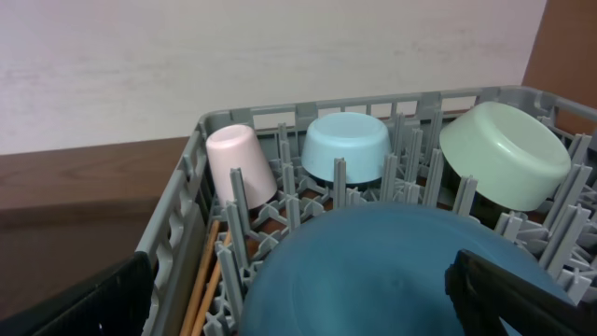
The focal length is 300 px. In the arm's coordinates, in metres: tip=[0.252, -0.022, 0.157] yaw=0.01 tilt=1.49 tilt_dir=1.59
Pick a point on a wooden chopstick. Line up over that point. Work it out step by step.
Wooden chopstick: at (215, 280)
Spot straight below the gripper: below the picture
Gap right in the picture: about -0.087 m
Gap up in the picture: about 0.122 m
Picture right, in the arm's axes = (cos(yaw), sin(yaw)) = (cos(0.01), sin(0.01)) = (1.000, 0.010)
Picture up, in the arm's axes = (-sin(yaw), cos(yaw)) = (-0.010, 1.000)
Move = gap right * picture right + gap up * picture up = -0.087 * (1.000, 0.010) + 0.122 * (-0.010, 1.000) = (-0.088, 0.121) m
Target = tip + move = (0.252, -0.022) + (-0.088, 0.121) = (0.164, 0.099) m
Distance to move = sqrt((-0.088)^2 + 0.121^2) = 0.150 m
Lined up before moving (within 0.02 m)? 0.150 >= 0.02, so no
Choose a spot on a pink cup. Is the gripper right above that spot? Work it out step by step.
Pink cup: at (235, 152)
Spot straight below the gripper: below the picture
Gap right in the picture: about -0.074 m
Gap up in the picture: about 0.230 m
Picture right, in the arm's axes = (cos(yaw), sin(yaw)) = (cos(0.01), sin(0.01)) = (1.000, 0.010)
Picture up, in the arm's axes = (-sin(yaw), cos(yaw)) = (-0.010, 1.000)
Move = gap right * picture right + gap up * picture up = -0.074 * (1.000, 0.010) + 0.230 * (-0.010, 1.000) = (-0.076, 0.229) m
Target = tip + move = (0.252, -0.022) + (-0.076, 0.229) = (0.176, 0.207) m
Distance to move = sqrt((-0.076)^2 + 0.229^2) = 0.241 m
Lined up (within 0.02 m)? 0.241 >= 0.02, so no
